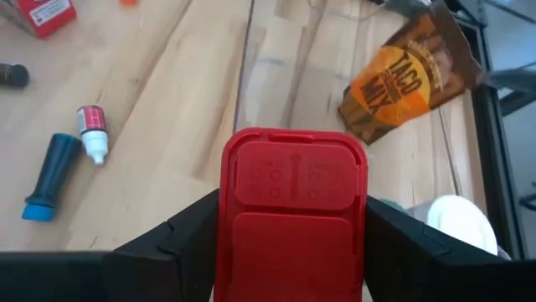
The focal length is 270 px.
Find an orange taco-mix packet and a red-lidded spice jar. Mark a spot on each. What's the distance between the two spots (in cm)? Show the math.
Orange taco-mix packet: pixel (411, 75), depth ~ 22.5 cm
Red-lidded spice jar: pixel (291, 219), depth ~ 8.5 cm
Gap in the image plane ~ 14.1 cm
Depth gap = 22.5 - 8.5 = 14.0 cm
Total distance = sqrt(gap in the image plane**2 + depth gap**2) = sqrt(14.1**2 + 14.0**2) = 19.9 cm
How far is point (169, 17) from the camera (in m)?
0.299
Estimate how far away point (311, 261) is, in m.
0.085
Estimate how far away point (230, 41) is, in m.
0.306
